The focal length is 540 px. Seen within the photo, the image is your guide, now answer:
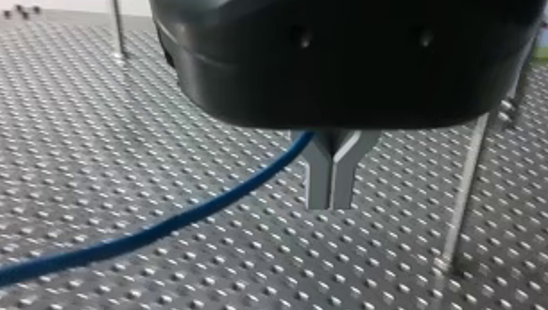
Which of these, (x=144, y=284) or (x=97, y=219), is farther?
(x=97, y=219)

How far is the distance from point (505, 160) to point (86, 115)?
39.3cm

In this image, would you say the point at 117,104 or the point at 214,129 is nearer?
the point at 214,129

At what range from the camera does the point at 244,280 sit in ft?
1.12

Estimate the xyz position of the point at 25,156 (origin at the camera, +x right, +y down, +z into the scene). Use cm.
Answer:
(-21.1, 0.2, 47.2)

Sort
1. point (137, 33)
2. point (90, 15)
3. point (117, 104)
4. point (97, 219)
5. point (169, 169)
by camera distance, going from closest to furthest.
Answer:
point (97, 219)
point (169, 169)
point (117, 104)
point (137, 33)
point (90, 15)

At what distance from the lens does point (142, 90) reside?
0.59 metres

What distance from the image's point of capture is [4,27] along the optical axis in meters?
0.77

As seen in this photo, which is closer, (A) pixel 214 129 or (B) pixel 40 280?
(B) pixel 40 280

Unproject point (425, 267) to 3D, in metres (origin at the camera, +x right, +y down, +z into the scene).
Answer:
(0.098, 0.073, 0.350)

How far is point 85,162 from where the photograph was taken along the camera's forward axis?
464 mm

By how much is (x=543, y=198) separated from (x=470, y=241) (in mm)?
90

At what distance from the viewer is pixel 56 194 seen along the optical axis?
423 millimetres

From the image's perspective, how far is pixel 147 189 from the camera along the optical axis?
429 millimetres

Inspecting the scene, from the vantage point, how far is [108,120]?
53.1cm

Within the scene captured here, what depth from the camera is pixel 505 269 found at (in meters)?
0.35

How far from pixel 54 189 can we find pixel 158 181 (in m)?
0.08

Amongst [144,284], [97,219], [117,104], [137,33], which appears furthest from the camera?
[137,33]

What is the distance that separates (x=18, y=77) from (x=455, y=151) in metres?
0.47

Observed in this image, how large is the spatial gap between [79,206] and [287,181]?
0.16 meters

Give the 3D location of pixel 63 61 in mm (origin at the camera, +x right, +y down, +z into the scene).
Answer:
(-251, -111, 663)

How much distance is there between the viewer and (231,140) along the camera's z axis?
496mm

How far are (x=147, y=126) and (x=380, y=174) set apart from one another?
0.23m
